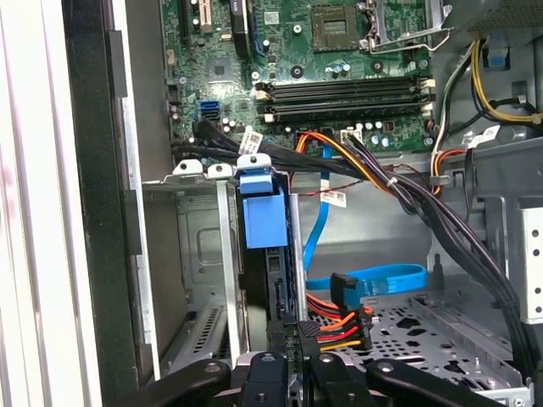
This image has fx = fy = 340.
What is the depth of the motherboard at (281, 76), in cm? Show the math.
True span ≈ 24.2 cm
Edges: (166, 76), (429, 76)
Apparent span = 429 − 166 = 263 px
Depth = focal length × true span ÷ apparent span = 340 × 24.2 ÷ 263 = 31.3 cm
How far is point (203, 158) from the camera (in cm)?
30.6
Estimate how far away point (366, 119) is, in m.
0.311
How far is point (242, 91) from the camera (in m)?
0.311
